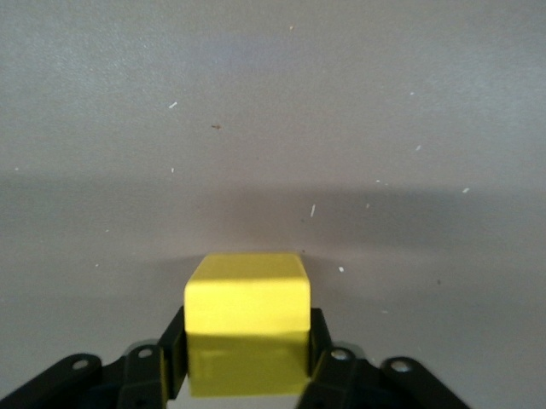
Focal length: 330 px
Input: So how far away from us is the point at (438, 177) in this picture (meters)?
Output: 0.173 meters
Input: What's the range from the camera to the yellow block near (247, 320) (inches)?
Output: 5.2 inches
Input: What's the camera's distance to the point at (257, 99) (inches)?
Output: 6.4 inches
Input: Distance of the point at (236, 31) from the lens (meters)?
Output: 0.156 meters
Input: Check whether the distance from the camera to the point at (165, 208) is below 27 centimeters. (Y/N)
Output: Y
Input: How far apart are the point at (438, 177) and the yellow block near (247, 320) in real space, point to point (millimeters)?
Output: 121 millimeters
